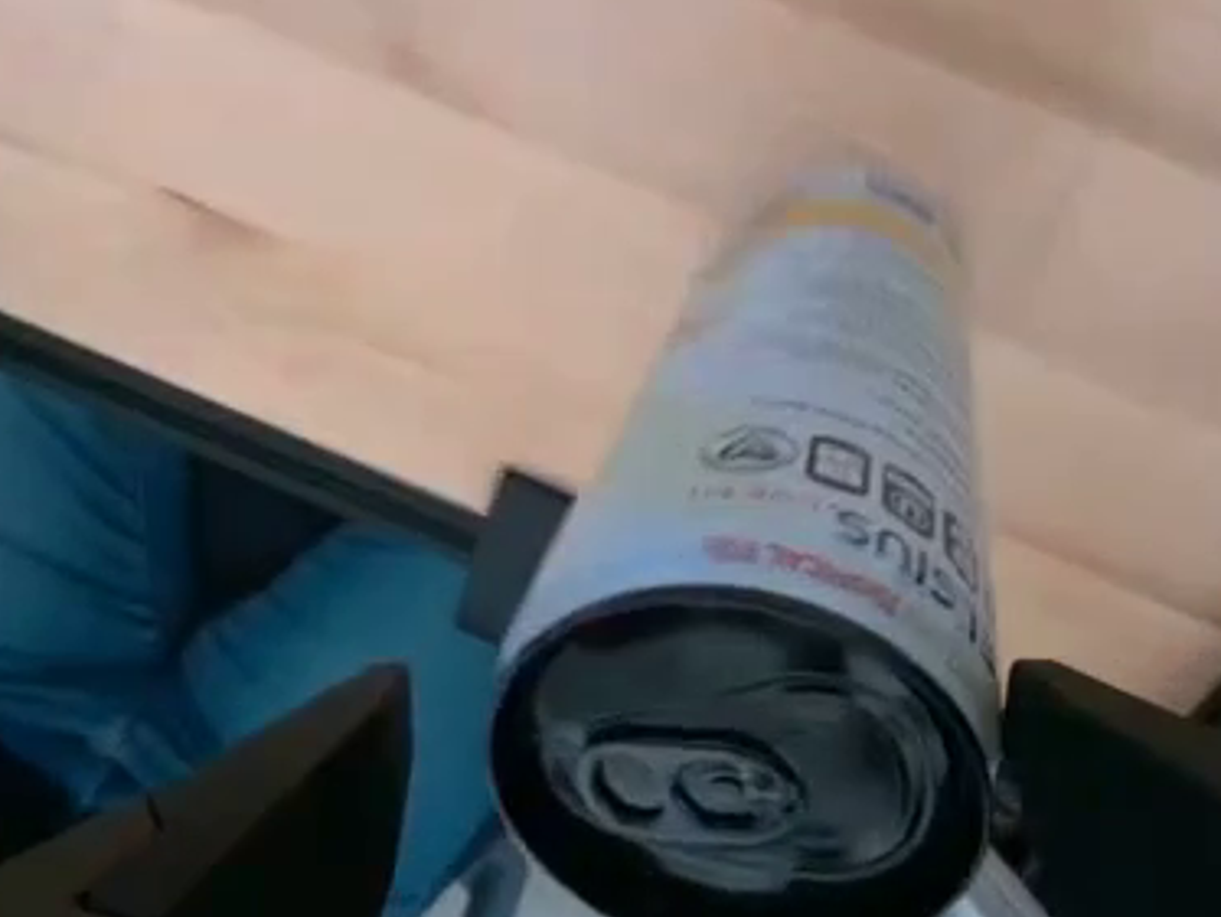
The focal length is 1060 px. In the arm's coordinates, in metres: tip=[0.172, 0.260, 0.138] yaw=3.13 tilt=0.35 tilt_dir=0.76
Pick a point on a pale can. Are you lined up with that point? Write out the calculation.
Pale can: at (778, 546)
Going straight down, the gripper lands at: (721, 698)
Offset right in the image ≈ 0.004 m
Offset up in the image ≈ 0.019 m
Image right, in the arm's axes = (cos(yaw), sin(yaw)) = (cos(3.13), sin(3.13)) = (-1.000, 0.012)
Image up, in the arm's axes = (-sin(yaw), cos(yaw)) = (-0.012, -1.000)
Move = offset right × image right + offset up × image up = 0.004 × (-1.000, 0.012) + 0.019 × (-0.012, -1.000) = (-0.004, -0.019) m
Target = tip + move = (0.172, 0.260) + (-0.004, -0.019) = (0.168, 0.241) m
Length of the move = √((-0.004)² + (-0.019)²) = 0.019 m
Lined up (within 0.02 m)? 0.019 < 0.02, so yes
